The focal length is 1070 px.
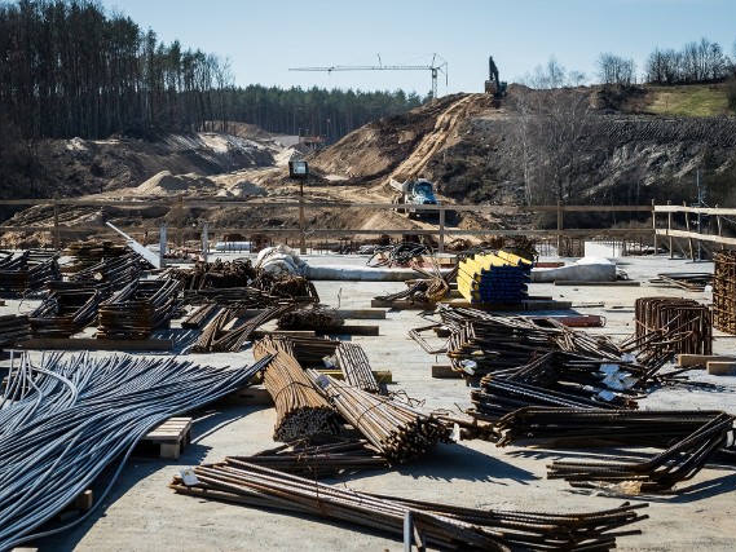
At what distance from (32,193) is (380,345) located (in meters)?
52.9

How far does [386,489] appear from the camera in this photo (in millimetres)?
6699

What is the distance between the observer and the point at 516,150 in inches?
2437

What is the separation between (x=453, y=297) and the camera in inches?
662

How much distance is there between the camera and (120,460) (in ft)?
23.4

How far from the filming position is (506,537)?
5564mm

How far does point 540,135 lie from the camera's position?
201 ft

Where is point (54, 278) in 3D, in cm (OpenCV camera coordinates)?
(-518, 4, 1770)

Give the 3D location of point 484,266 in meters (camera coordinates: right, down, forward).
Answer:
(1.71, -0.13, 15.71)

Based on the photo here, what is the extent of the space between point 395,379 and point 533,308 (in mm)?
5600

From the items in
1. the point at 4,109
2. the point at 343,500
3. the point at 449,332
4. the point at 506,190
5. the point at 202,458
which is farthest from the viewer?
the point at 4,109

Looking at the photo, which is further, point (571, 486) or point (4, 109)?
point (4, 109)

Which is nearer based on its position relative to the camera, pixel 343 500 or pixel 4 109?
pixel 343 500

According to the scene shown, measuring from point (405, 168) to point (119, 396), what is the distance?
59.5 meters

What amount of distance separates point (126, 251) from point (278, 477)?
14024 millimetres

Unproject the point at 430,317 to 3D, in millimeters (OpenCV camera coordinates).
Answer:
(875, 583, 15044)

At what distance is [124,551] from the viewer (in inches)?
222

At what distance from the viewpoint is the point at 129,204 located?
2510cm

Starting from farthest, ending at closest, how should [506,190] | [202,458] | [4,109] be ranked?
[4,109] > [506,190] > [202,458]

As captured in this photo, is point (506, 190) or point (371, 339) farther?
point (506, 190)

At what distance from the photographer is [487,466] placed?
728 cm

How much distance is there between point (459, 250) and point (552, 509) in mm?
18965

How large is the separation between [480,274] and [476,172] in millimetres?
48631
